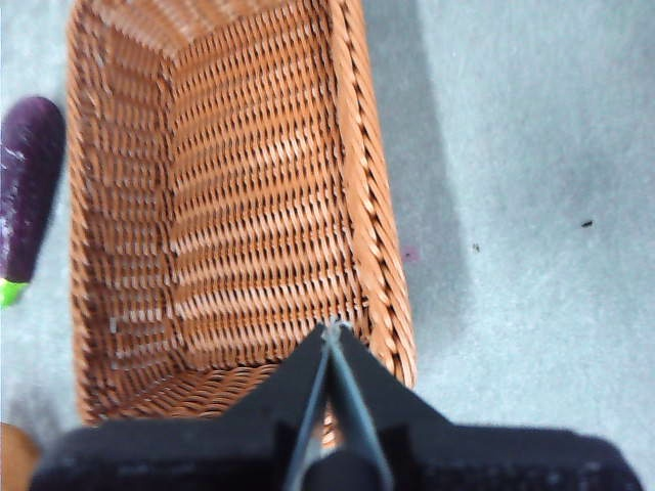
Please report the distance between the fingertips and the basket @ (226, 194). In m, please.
0.189 meters
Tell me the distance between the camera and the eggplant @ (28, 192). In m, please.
0.355 meters
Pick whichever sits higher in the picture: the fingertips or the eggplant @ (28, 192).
the eggplant @ (28, 192)
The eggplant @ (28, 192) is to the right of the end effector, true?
no
